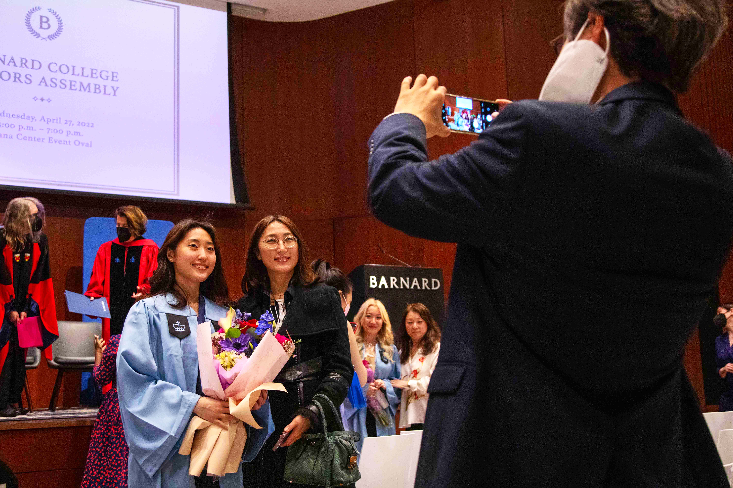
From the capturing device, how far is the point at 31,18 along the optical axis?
662 cm

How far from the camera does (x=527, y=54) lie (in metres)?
8.28

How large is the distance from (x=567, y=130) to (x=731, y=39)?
957 centimetres

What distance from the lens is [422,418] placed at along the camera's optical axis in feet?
17.8

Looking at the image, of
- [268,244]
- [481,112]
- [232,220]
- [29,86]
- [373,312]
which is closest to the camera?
[481,112]

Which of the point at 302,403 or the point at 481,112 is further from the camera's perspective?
the point at 302,403

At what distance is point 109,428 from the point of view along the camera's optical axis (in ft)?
11.7

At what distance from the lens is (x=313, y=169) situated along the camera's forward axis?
8651 mm

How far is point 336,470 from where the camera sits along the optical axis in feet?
7.62

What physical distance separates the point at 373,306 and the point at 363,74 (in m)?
4.20

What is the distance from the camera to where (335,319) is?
2626mm

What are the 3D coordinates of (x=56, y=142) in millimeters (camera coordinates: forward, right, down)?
(6551, -3123, -1017)

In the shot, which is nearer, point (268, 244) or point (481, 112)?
point (481, 112)

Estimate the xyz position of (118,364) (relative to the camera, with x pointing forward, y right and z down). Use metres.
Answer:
(2.34, -0.90, 0.44)

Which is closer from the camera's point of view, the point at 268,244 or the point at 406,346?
the point at 268,244

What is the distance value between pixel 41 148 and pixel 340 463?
5465 mm

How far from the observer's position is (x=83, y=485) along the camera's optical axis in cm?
346

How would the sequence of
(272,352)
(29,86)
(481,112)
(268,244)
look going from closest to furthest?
(481,112) < (272,352) < (268,244) < (29,86)

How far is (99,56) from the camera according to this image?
6.93m

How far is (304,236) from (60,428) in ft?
16.6

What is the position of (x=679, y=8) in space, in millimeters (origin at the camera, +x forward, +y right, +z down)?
(918, 425, -320)

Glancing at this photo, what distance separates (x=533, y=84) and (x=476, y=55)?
2.56ft

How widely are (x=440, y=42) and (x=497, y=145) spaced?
7.97 meters
